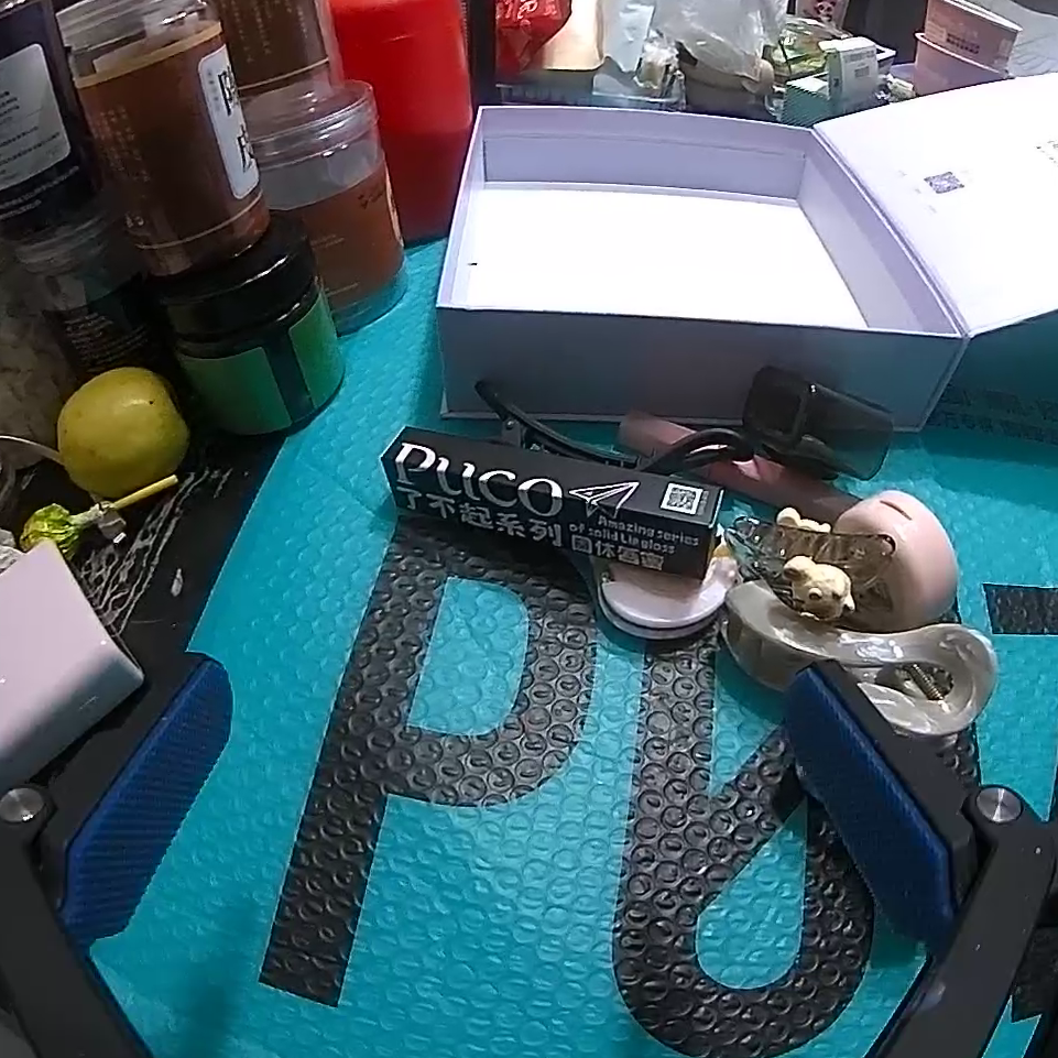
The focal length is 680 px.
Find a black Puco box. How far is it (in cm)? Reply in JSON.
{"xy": [624, 515], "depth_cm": 20.6}
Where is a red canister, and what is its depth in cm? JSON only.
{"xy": [397, 29], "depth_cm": 28.9}
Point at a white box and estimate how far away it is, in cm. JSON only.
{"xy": [624, 257], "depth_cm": 36.0}
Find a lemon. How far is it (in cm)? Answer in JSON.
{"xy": [122, 431], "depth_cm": 23.8}
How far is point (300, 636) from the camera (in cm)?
22.0
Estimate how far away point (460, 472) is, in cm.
22.7
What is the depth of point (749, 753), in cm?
18.9
